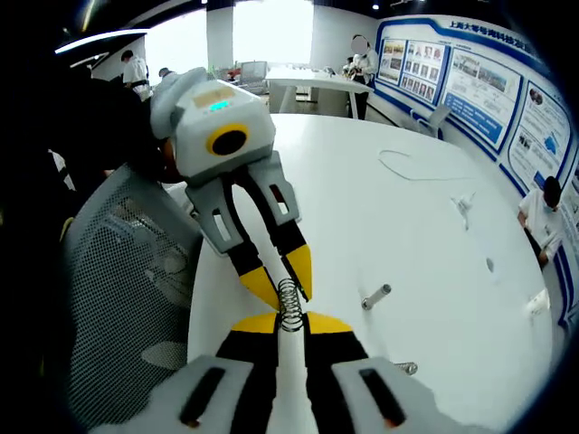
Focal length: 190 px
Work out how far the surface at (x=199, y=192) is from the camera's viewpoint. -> About 13.9 centimeters
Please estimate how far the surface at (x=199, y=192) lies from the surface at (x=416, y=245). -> About 33.6 centimeters
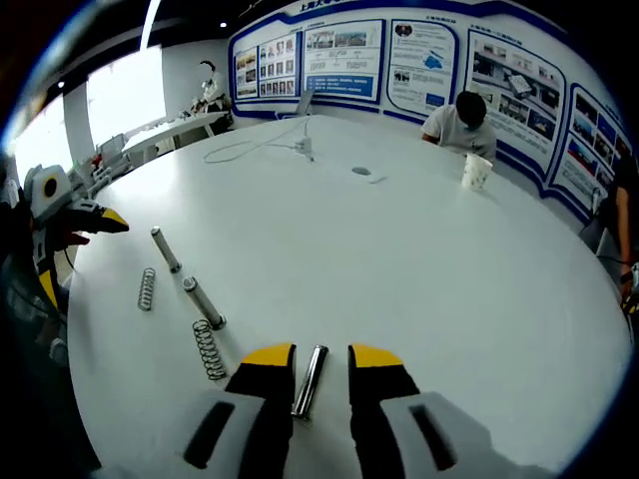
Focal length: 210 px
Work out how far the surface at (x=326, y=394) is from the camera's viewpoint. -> About 12.3 centimeters
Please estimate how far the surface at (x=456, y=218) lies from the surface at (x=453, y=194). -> About 10.4 centimeters
